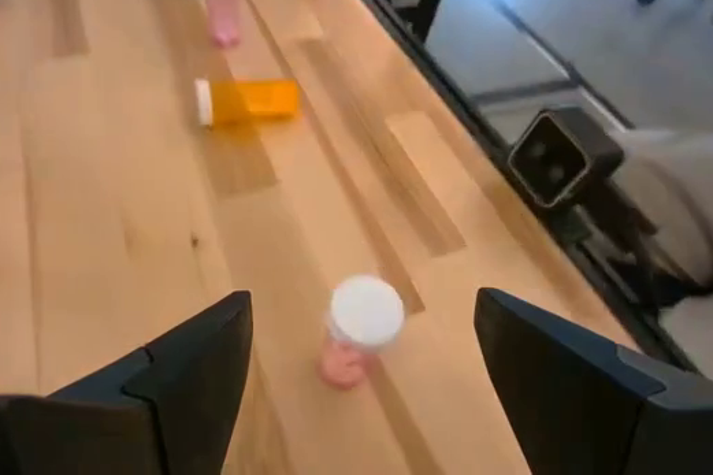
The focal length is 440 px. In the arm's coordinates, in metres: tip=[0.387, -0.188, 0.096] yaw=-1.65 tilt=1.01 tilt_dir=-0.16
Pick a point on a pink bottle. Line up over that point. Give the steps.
Pink bottle: pixel (357, 330)
Where the gripper would land: (317, 423)
Offset right in the picture ≈ 0.007 m
Offset up in the picture ≈ 0.015 m
Picture right, in the arm's axes = (cos(yaw), sin(yaw)) = (cos(-1.65), sin(-1.65)) = (-0.079, -0.997)
Picture up, in the arm's axes = (-sin(yaw), cos(yaw)) = (0.997, -0.079)
Move = offset right × picture right + offset up × picture up = 0.007 × (-0.079, -0.997) + 0.015 × (0.997, -0.079) = (0.014, -0.008) m
Target = tip + move = (0.387, -0.188) + (0.014, -0.008) = (0.401, -0.196) m
Length of the move = √(0.014² + (-0.008)²) = 0.016 m
Lined up to begin with (within 0.02 m)? 0.016 < 0.02, so yes
